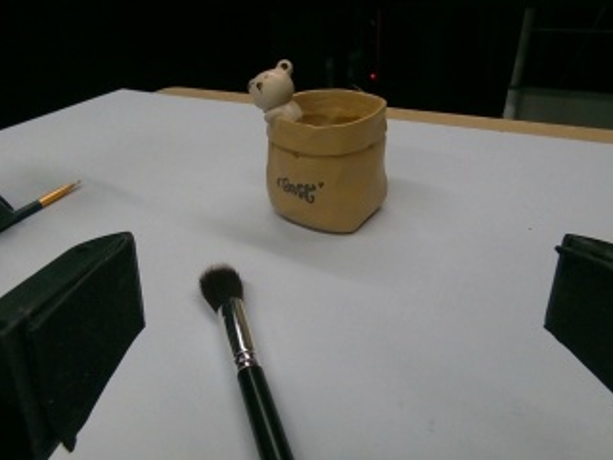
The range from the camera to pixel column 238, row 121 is 19.7in.
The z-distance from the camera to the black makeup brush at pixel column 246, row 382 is 6.9in.
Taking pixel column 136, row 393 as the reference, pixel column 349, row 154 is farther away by 2.3in.
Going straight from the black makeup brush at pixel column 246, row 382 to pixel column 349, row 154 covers 5.5in.
